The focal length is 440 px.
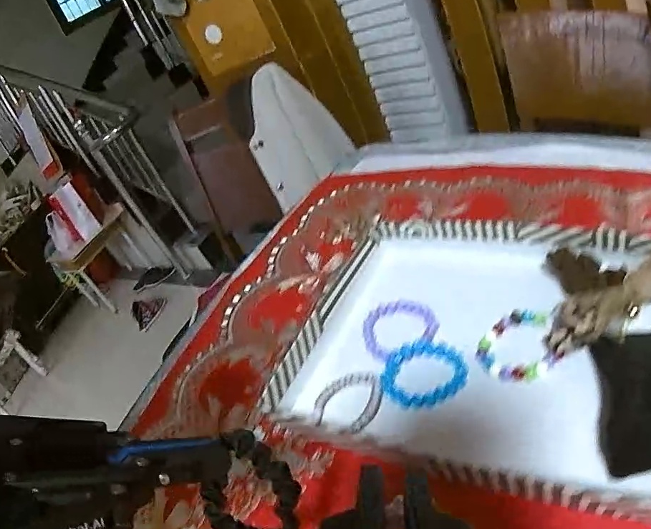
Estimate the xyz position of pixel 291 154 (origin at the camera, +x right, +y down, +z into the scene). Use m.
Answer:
(-0.087, -0.269, 1.040)

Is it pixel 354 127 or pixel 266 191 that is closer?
pixel 266 191

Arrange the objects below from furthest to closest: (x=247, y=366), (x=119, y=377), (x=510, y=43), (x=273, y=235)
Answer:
(x=119, y=377) > (x=510, y=43) > (x=273, y=235) > (x=247, y=366)

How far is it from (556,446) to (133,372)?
2105mm

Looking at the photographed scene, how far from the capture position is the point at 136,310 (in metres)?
2.379

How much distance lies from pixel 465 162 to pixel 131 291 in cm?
264.3

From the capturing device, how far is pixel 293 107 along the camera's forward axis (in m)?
0.990

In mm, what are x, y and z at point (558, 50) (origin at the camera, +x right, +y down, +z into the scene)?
(479, -511, 797)

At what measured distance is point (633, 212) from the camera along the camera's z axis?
0.372 metres

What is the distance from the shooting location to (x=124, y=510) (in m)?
0.135

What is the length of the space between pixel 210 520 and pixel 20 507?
10.3cm

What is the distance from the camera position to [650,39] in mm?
631

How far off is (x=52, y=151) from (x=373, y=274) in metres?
3.045

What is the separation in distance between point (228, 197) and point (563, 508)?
3.822 feet

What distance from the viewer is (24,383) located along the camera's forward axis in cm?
263.9

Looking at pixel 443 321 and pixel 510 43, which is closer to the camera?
pixel 443 321

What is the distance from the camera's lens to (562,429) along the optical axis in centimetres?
24.1

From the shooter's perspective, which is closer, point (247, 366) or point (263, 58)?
point (247, 366)

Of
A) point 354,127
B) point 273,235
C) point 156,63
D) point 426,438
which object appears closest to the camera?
point 426,438

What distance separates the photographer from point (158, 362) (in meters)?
1.935

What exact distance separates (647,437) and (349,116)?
1193 millimetres

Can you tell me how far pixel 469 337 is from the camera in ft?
1.092

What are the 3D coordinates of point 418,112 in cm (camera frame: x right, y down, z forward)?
(24.6, -44.1, 118.0)
